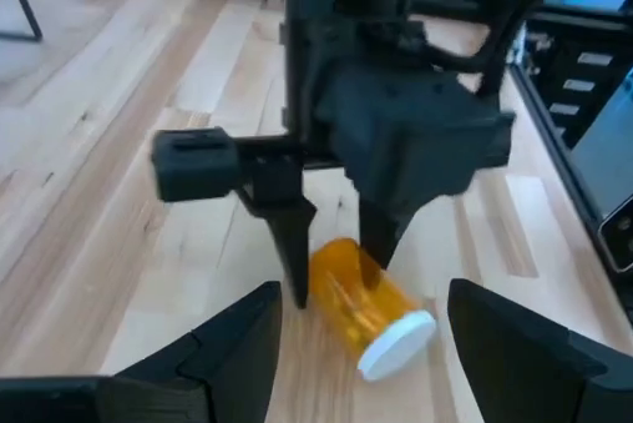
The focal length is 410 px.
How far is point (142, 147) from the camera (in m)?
0.33
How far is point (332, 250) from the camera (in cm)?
23.1
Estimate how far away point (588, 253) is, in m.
0.31
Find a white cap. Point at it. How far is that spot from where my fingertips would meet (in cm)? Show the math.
Where the fingertips would meet: pixel (365, 299), depth ≈ 11.0 cm
White cap: pixel (403, 338), depth ≈ 19.0 cm
Ahead = object depth - fingertip depth = 19.0 - 11.0 = 8.0 cm
Right of the fingertips ≈ 2.5 cm
Down from the fingertips ≈ 3.3 cm
Straight-line distance = √(ahead² + right² + down²) = √(8.0² + 2.5² + 3.3²) = 9.0 cm
